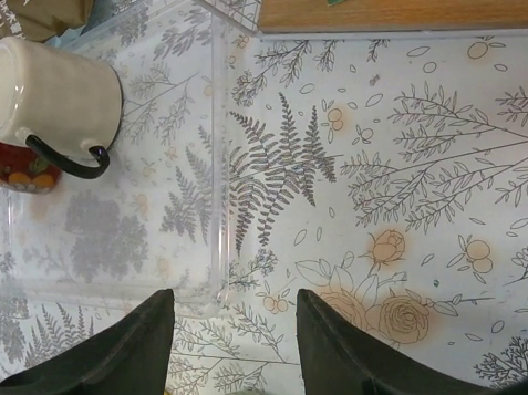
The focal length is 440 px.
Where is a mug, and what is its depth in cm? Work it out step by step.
Pixel: (52, 101)
Edges: (35, 152), (65, 52)
Size in the image = sqrt((65 - 35)^2 + (152 - 52)^2) = 104 px
Physical size ≈ 8.4 cm
Distance = focal length * physical size / size in the image = 440 * 8.4 / 104 = 35.5 cm
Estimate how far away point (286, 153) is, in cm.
27.8
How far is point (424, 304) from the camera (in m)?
0.226
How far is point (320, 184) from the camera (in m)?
0.263
